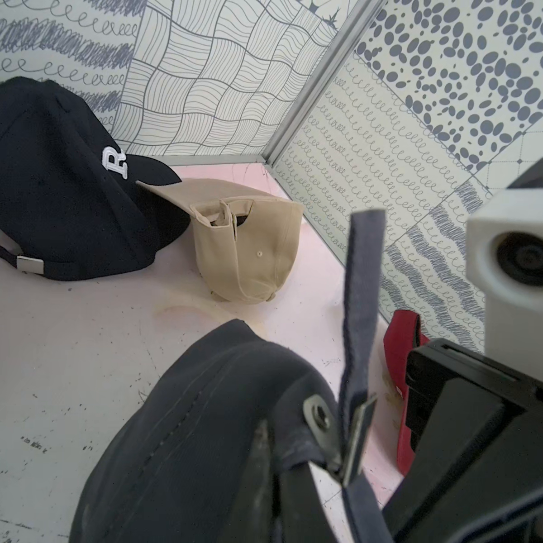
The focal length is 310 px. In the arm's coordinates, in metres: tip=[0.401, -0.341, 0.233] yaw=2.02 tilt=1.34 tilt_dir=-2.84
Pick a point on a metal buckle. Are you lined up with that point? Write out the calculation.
Metal buckle: at (359, 441)
Spot straight below the gripper: (276, 436)
Gap right in the image ≈ 0.009 m
Gap up in the image ≈ -0.007 m
Image right, in the arm's axes = (cos(yaw), sin(yaw)) = (cos(2.02), sin(2.02)) = (-0.434, 0.901)
Image up, in the arm's axes = (-sin(yaw), cos(yaw)) = (-0.901, -0.434)
Move = gap right × image right + gap up × image up = 0.009 × (-0.434, 0.901) + (-0.007) × (-0.901, -0.434) = (0.002, 0.011) m
Goal = tip + move = (0.401, -0.341) + (0.002, 0.011) = (0.403, -0.330) m
Distance to move = √(0.002² + 0.011²) = 0.011 m
Lined up (within 0.02 m)? 0.011 < 0.02, so yes
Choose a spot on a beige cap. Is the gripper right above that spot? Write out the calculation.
Beige cap: at (246, 249)
Spot straight below the gripper: (276, 436)
Gap right in the image ≈ 0.059 m (measured parallel to the ground, though from here the point appears left of the landing spot)
Gap up in the image ≈ 0.301 m
Image right, in the arm's axes = (cos(yaw), sin(yaw)) = (cos(2.02), sin(2.02)) = (-0.434, 0.901)
Image up, in the arm's axes = (-sin(yaw), cos(yaw)) = (-0.901, -0.434)
Move = gap right × image right + gap up × image up = 0.059 × (-0.434, 0.901) + 0.301 × (-0.901, -0.434) = (-0.297, -0.077) m
Goal = tip + move = (0.401, -0.341) + (-0.297, -0.077) = (0.104, -0.418) m
Distance to move = √((-0.297)² + (-0.077)²) = 0.307 m
Lined up (within 0.02 m)? 0.307 ≥ 0.02, so no
